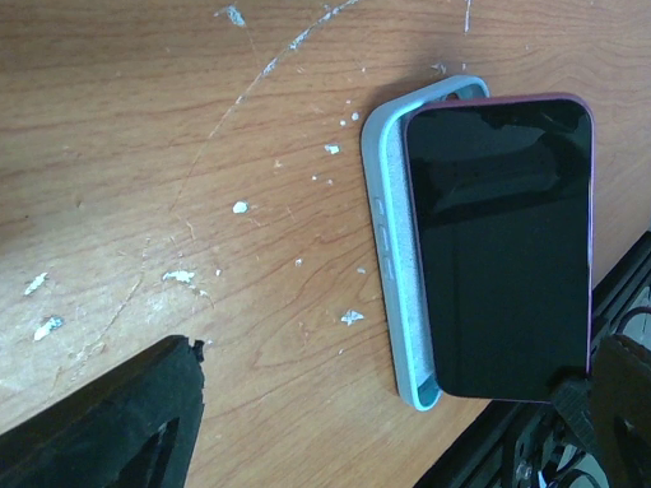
(1) What's the lateral misalignment of the phone case at (382, 134) relative to the jaws, in m?
Solution: 0.005 metres to the left
(2) Tell me whether the jaws would still fall short of the purple-edged phone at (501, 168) once pushed 0.07 metres along their axis.
1. Yes
2. No
Solution: 1. Yes
(3) How far is the phone case at (382, 134) from where the picture was taken?
1. 0.130 metres
2. 0.255 metres
3. 0.182 metres
Solution: 3. 0.182 metres
(4) aim check on the purple-edged phone, tolerance 0.03 metres
1. No
2. Yes
Solution: 1. No
(5) As viewed from the wrist camera, by how much is the phone case at (382, 134) above or below the gripper's line, in m?
Solution: 0.012 metres up
